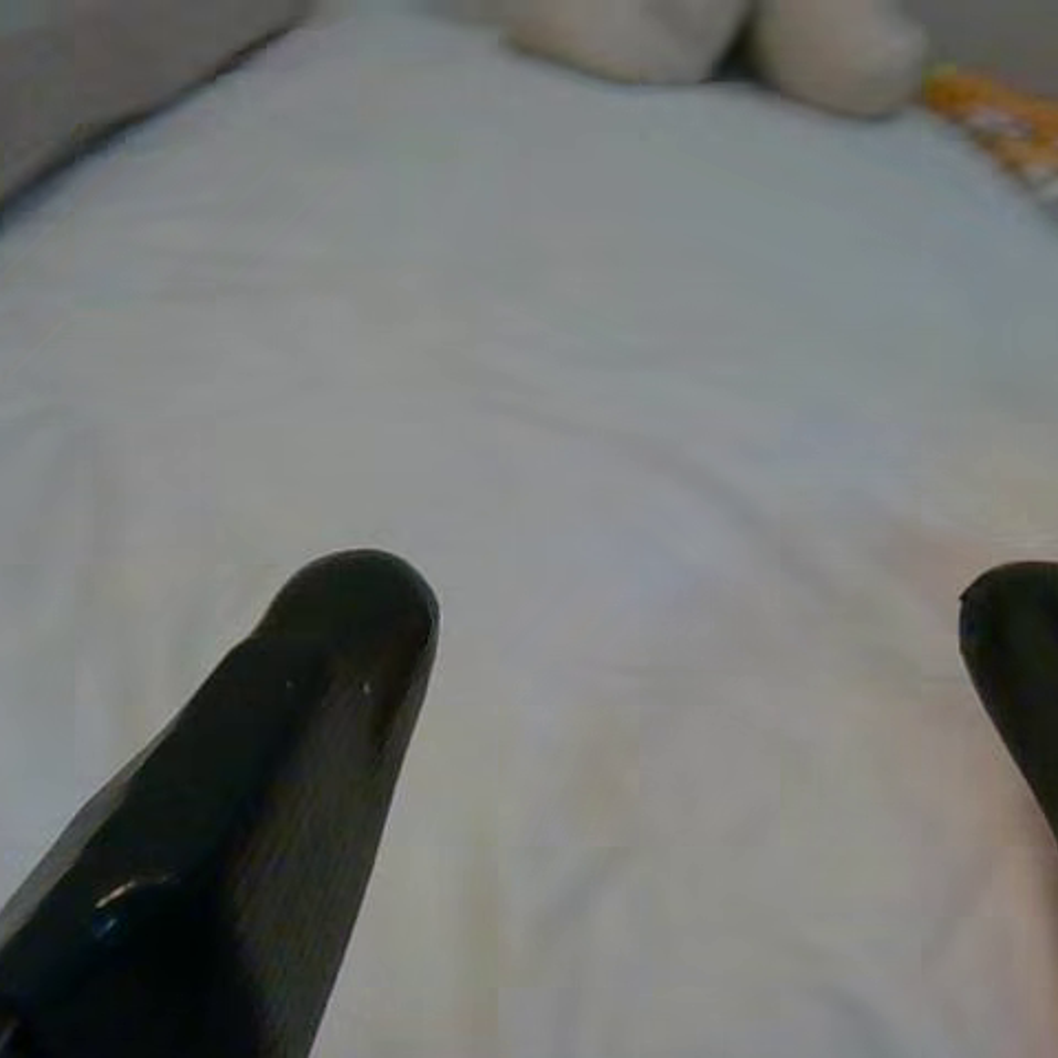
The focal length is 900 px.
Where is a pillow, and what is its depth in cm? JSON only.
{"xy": [642, 42], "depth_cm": 96.7}
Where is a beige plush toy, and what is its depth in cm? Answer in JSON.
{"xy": [847, 56], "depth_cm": 100.5}
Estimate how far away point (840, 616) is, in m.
0.372
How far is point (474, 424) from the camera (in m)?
0.422
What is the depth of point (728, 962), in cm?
25.3
